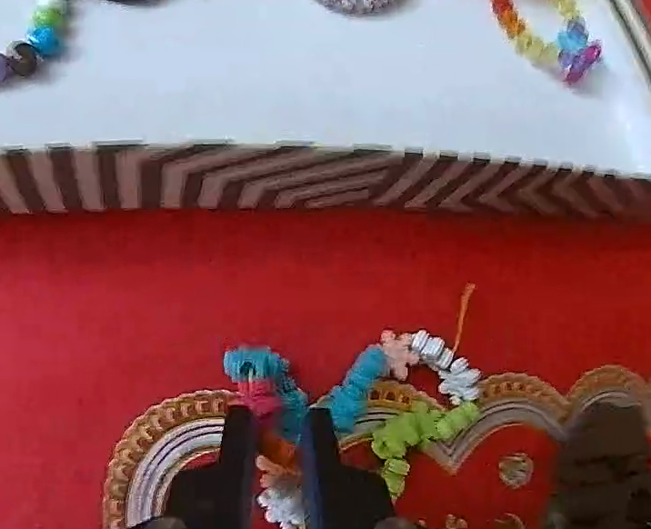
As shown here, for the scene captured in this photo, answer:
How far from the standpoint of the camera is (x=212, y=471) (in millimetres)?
94

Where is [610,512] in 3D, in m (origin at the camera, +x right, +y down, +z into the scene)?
(0.088, 0.073, 0.143)

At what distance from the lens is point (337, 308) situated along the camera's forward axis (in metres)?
0.15

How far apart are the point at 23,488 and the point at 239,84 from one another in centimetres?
13.3

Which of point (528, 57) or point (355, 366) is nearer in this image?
point (355, 366)

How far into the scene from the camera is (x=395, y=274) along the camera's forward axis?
0.16 meters

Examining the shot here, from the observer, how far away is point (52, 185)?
12.1cm

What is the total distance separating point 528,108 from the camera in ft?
0.68

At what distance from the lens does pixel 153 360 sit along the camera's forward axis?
0.446ft

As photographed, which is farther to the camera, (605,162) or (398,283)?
(605,162)

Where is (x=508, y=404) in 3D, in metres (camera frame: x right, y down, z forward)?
(0.057, 0.042, 0.162)

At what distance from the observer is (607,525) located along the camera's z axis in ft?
0.46

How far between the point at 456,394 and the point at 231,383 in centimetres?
6.4

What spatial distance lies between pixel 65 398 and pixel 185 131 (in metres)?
0.08

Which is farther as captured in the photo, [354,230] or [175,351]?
[354,230]

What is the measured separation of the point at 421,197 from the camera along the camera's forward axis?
0.519 ft

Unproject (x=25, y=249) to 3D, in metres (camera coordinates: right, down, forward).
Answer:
(-0.080, -0.005, 0.135)

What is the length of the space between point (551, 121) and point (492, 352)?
0.337ft

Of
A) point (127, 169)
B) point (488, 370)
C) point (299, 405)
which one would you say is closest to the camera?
point (127, 169)

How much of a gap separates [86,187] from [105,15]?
0.08m

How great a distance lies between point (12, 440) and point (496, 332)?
14.1 centimetres

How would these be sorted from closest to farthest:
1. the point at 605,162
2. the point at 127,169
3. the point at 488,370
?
the point at 127,169 < the point at 488,370 < the point at 605,162

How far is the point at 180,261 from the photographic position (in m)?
0.15
